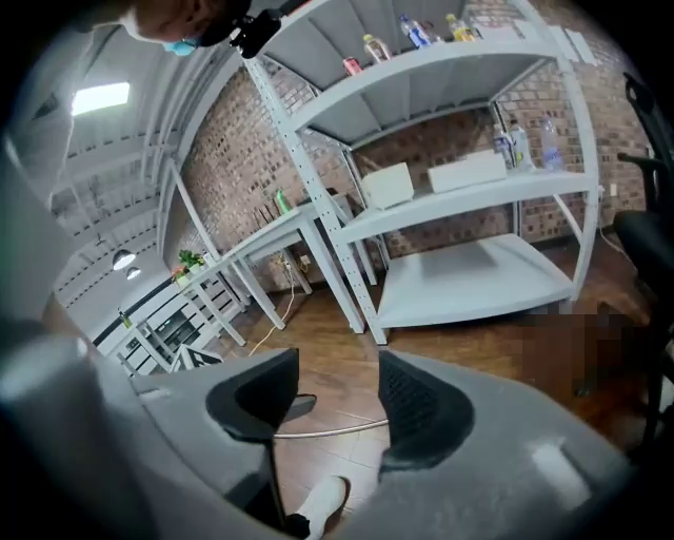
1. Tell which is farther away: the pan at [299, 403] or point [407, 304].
Point [407, 304]
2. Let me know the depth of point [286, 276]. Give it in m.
About 1.72 m
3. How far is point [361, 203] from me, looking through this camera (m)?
About 1.04 m
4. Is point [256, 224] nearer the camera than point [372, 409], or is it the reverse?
Point [372, 409]
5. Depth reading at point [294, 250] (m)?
About 1.48 m
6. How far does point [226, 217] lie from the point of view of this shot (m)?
About 1.61 m
